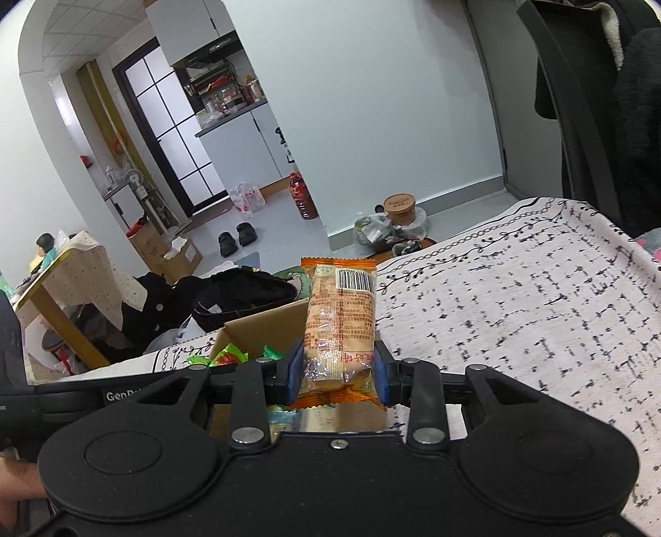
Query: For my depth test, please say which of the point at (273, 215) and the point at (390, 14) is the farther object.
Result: The point at (273, 215).
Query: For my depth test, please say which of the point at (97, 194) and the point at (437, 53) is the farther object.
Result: The point at (97, 194).
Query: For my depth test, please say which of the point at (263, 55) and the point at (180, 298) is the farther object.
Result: The point at (180, 298).
